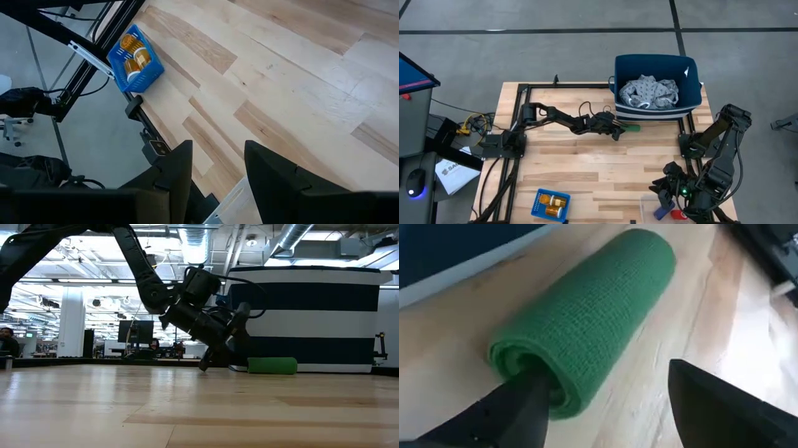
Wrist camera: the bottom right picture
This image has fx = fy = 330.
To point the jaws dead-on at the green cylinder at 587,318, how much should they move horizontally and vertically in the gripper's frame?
9 mm to the left, then 16 mm up
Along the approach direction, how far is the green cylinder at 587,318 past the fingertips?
9 mm
